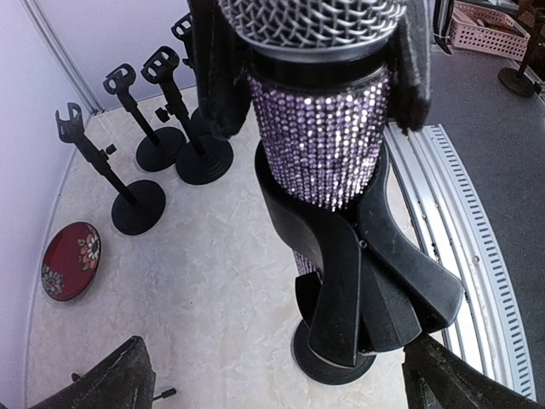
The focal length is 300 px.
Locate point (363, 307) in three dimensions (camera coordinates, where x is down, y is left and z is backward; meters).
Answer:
(0.031, -0.027, -0.085)

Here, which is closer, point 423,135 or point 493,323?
point 493,323

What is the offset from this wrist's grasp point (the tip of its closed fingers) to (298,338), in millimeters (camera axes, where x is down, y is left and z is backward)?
(123, -31, -271)

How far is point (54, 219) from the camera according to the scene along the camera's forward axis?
1.790ft

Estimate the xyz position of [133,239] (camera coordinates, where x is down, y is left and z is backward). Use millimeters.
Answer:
(61, 245, -486)

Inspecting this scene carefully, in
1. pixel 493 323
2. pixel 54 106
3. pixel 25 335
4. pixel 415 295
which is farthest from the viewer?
pixel 54 106

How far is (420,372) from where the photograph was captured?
0.08 m

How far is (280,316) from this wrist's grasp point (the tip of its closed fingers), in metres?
0.31

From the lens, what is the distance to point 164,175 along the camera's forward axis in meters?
0.55

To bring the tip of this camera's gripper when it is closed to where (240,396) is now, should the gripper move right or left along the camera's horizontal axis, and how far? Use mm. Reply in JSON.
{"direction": "left", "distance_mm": 44}

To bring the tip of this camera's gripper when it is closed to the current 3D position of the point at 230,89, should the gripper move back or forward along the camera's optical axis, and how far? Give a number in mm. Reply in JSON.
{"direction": "back", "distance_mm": 21}

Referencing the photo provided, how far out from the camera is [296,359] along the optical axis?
35.2cm

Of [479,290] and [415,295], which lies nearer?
[415,295]

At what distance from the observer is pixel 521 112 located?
507mm

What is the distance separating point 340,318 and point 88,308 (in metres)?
0.50

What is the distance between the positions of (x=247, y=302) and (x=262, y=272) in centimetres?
4.9

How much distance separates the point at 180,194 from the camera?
52.2cm

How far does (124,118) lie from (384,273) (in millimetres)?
760

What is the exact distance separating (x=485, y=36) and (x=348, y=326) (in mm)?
907

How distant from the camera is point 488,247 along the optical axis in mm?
381

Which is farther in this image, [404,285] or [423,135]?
[423,135]

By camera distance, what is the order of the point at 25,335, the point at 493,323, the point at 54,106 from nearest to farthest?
the point at 493,323 → the point at 25,335 → the point at 54,106

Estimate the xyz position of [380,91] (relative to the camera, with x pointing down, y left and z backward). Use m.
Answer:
(-0.026, -0.025, -0.064)

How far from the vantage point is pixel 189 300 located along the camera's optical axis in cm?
41.7

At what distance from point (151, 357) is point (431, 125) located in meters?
0.63

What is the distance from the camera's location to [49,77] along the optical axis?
0.57 meters

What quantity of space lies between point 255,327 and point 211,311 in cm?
6.8
